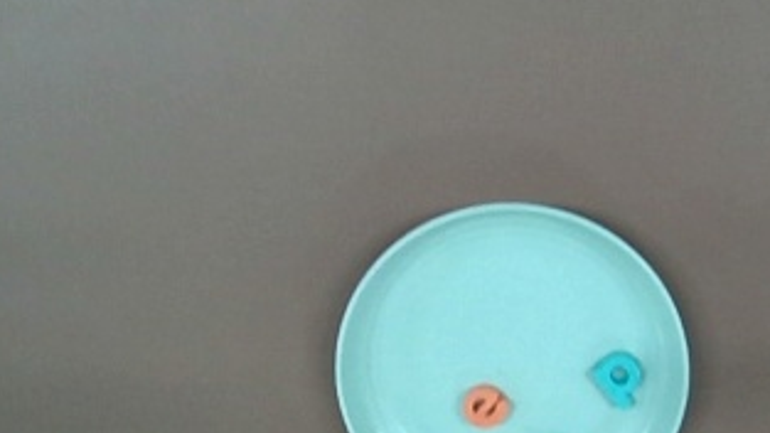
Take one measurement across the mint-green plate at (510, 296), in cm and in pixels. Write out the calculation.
Physical size ≈ 19.7 cm
Edge pixels: (338, 370), (687, 370)
Apparent size = 687 - 338 = 349 px
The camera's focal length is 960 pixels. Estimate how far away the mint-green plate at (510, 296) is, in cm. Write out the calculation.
Distance from the camera = focal length * physical size / apparent size = 960 * 19.7 / 349 = 54.2 cm
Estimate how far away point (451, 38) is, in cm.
51.0
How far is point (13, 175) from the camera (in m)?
0.53
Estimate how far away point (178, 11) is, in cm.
50.8
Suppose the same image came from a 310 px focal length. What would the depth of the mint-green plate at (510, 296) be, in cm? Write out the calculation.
Distance from the camera = focal length * physical size / apparent size = 310 * 19.7 / 349 = 17.5 cm
